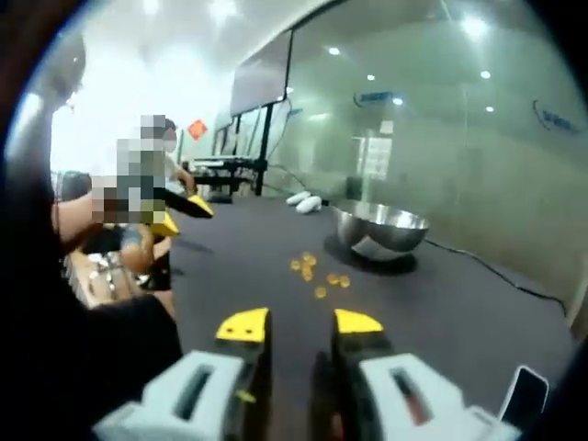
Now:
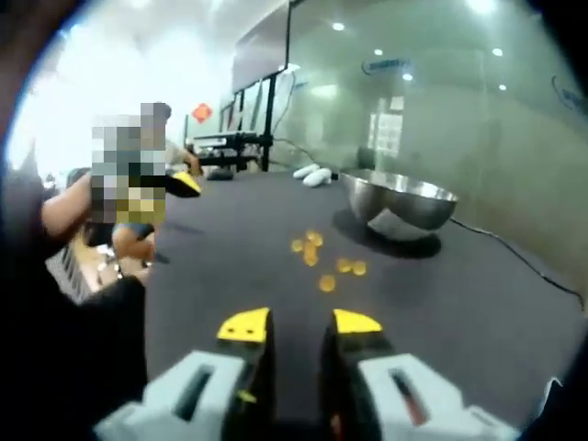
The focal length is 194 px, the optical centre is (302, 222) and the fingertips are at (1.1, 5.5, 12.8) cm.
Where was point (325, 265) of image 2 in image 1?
[319, 279]
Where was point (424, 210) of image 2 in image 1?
[399, 237]
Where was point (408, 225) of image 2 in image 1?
[385, 249]
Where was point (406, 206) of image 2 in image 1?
[384, 234]
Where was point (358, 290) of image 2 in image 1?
[345, 299]
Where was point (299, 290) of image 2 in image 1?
[296, 300]
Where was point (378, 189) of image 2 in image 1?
[361, 221]
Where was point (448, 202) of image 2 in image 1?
[420, 230]
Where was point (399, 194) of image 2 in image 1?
[377, 225]
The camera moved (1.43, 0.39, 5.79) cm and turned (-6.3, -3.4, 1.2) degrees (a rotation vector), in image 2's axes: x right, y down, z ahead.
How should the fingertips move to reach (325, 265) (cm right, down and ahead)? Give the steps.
In image 1: (319, 279)
Lens distortion: small
Corrected for the turn = (319, 279) rotated by (6.3, 3.4, -1.2) degrees = (331, 256)
Disparity in y = 256 - 265 = -9 px, too small to triangulate
Depth ≈ 21.0 cm
Right of the camera ≈ 2.6 cm
Down from the camera ≈ 4.8 cm
From the fingertips = (right, down, depth) - fingertips = (2.6, 4.8, 21.0) - (1.1, 5.5, 12.8) = (1.5, -0.7, 8.2) cm
If I closed now, would that point be between the fingertips? no
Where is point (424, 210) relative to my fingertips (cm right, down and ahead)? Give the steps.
In image 1: (399, 237)
Lens distortion: too large to triangulate
Depth ≈ 19.3 cm
Right of the camera ≈ 14.2 cm
Down from the camera ≈ -1.4 cm
From the fingertips = (right, down, depth) - fingertips = (14.2, -1.4, 19.3) - (1.1, 5.5, 12.8) = (13.1, -6.9, 6.5) cm
If I closed now, would that point be between the fingertips? no
